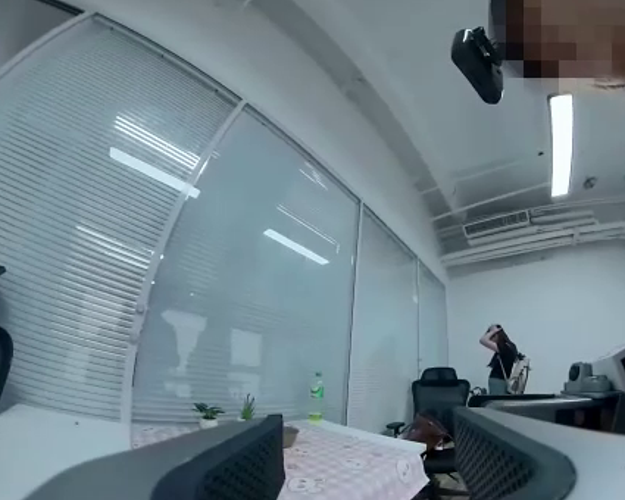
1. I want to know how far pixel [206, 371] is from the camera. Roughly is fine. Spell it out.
seventy-six centimetres
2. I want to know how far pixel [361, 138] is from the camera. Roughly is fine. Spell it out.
two hundred thirteen centimetres
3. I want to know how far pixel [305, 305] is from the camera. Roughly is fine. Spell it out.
one hundred sixteen centimetres
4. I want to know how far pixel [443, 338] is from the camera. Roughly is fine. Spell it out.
two hundred forty-four centimetres
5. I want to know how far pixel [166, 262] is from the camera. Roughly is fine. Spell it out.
eighty centimetres
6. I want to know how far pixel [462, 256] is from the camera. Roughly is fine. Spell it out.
two hundred eighty-five centimetres
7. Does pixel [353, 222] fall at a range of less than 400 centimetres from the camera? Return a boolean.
true
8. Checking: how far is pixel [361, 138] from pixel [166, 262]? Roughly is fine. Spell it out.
two hundred one centimetres
